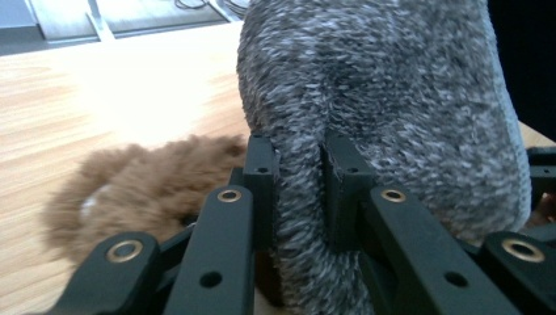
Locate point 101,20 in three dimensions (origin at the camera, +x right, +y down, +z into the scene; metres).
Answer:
(-0.970, -0.755, 1.551)

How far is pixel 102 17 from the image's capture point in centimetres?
158.9

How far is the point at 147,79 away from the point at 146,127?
83 millimetres

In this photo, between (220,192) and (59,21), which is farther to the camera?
(59,21)

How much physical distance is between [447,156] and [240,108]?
24.8 centimetres

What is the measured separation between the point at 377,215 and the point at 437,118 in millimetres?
66

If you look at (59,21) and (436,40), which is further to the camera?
(59,21)

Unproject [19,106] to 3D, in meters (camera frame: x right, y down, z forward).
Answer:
(-0.249, -0.049, 0.272)

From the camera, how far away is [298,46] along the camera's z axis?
104 millimetres

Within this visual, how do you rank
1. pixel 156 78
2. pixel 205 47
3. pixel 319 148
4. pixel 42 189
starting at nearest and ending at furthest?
pixel 319 148 < pixel 42 189 < pixel 156 78 < pixel 205 47

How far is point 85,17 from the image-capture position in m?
1.555

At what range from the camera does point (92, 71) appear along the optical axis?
32.5cm

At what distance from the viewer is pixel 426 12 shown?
4.24 inches

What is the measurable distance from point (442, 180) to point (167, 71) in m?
0.331

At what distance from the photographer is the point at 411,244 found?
58mm

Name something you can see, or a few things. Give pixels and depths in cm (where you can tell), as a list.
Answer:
- brown plush [143, 190]
- grey cloth [298, 197]: 9.5 cm

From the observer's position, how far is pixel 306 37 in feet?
0.341

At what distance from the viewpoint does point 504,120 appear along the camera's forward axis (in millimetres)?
105
